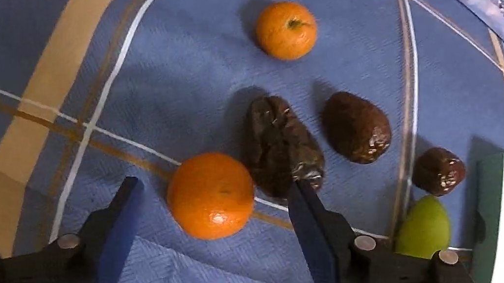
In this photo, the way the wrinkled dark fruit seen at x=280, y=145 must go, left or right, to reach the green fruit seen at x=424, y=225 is right.
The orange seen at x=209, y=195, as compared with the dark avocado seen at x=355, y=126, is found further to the left in the image.
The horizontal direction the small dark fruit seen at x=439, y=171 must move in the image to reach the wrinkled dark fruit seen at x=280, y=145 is left.
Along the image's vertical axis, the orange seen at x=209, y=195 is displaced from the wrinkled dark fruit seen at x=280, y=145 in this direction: down.
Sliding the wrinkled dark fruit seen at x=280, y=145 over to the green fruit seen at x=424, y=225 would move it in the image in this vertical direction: down.
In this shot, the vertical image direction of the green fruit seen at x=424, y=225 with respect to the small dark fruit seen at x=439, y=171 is down.
